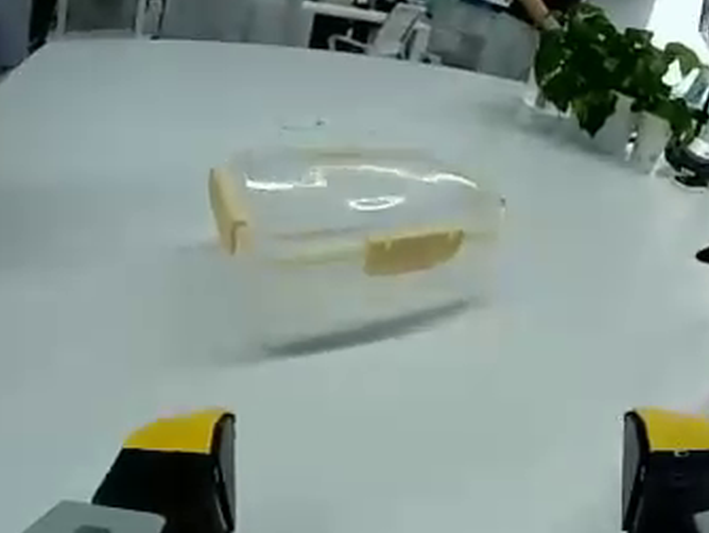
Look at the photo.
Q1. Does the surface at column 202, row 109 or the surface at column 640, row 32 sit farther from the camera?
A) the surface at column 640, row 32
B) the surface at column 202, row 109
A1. A

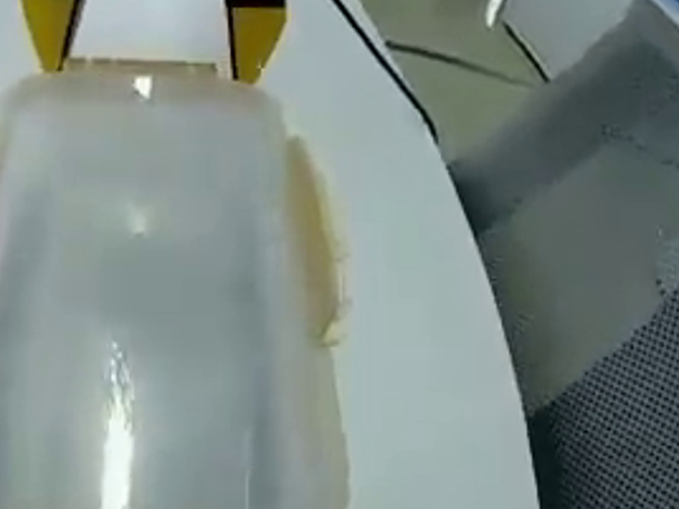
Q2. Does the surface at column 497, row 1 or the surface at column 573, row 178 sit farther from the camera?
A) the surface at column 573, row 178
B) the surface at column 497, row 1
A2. B

